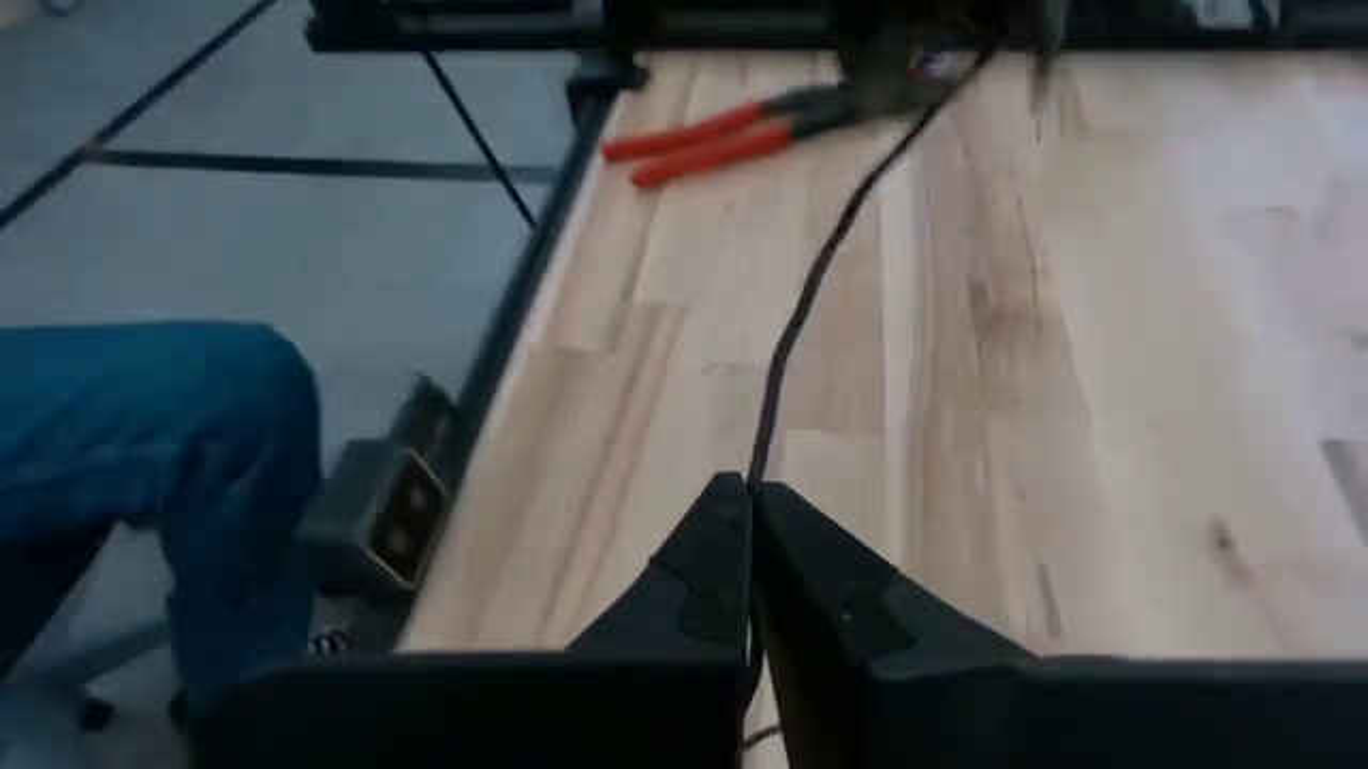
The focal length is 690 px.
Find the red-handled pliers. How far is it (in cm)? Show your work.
Location: (809, 110)
Edges: (654, 157), (854, 101)
Apparent size = sqrt((854 - 654)**2 + (157 - 101)**2) = 208 px
Actual size ~ 13.7 cm
Distance = focal length * actual size / apparent size = 690 * 13.7 / 208 = 45.4 cm
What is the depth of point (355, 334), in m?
1.448
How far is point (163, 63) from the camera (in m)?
2.290
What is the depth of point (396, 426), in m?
0.281
